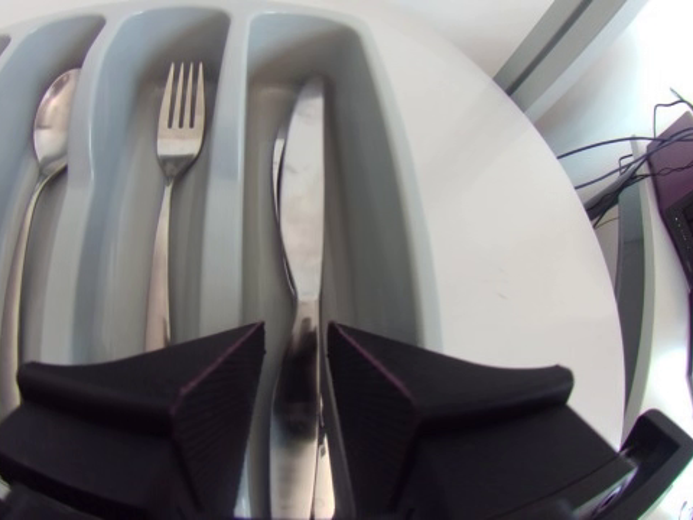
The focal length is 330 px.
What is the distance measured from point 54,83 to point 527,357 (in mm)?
321

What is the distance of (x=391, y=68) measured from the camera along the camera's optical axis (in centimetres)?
23.1

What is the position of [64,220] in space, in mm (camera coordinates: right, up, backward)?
(-112, 15, -95)

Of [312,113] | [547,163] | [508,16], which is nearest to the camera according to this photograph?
[312,113]

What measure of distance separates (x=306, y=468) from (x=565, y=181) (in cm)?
32.3

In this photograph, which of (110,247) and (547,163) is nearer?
(110,247)

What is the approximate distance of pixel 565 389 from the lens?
4.3 cm

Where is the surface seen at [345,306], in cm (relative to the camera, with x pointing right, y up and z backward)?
(0.0, -2.0, -14.1)

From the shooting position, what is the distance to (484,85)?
10.85 inches

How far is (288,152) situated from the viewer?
0.481ft

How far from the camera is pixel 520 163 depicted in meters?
0.244

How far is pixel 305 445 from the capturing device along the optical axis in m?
0.108

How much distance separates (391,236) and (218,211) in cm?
6.6

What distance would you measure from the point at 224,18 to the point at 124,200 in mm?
101

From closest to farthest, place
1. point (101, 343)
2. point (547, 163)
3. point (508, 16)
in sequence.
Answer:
point (101, 343) → point (547, 163) → point (508, 16)

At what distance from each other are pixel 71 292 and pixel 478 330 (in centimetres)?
19.5

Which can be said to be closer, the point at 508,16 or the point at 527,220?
the point at 527,220

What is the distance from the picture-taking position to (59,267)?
0.295 feet

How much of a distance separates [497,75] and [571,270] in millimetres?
241

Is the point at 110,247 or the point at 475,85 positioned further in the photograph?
the point at 475,85

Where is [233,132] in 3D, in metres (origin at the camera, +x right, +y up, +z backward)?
(-0.043, 0.050, -0.116)

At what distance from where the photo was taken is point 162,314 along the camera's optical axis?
4.49 inches

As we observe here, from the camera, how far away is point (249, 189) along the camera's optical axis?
14.9 cm
